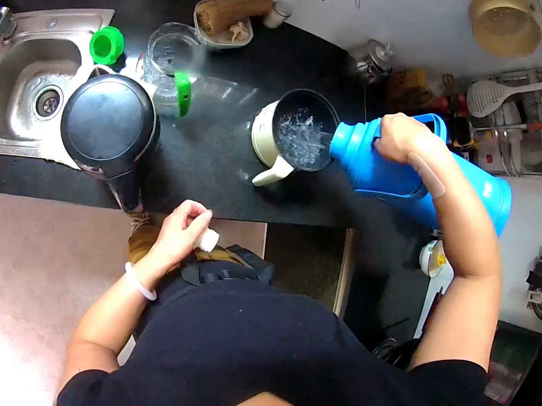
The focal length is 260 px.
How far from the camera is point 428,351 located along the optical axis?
0.208 meters

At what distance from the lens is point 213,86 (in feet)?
1.944

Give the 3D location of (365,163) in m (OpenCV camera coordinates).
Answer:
(0.164, -0.068, 0.427)

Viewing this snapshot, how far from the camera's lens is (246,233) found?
1407mm

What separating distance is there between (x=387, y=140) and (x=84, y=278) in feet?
4.503

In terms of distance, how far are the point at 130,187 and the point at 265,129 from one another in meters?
0.315

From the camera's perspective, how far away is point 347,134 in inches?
17.91

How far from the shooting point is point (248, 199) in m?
0.621

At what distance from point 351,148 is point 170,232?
335mm

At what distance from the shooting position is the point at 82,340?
0.239 meters

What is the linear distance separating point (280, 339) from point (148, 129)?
0.915 feet

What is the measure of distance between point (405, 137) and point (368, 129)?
134 mm

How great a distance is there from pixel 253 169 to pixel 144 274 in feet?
1.185

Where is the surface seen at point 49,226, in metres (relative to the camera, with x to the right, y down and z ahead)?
(-1.117, 0.123, 0.964)

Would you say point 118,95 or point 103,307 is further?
point 103,307

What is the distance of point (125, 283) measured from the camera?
0.323 meters

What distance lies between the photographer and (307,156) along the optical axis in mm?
588

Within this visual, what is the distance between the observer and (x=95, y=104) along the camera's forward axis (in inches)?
9.72

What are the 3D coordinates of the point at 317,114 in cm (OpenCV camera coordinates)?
(11.2, -21.0, 58.9)
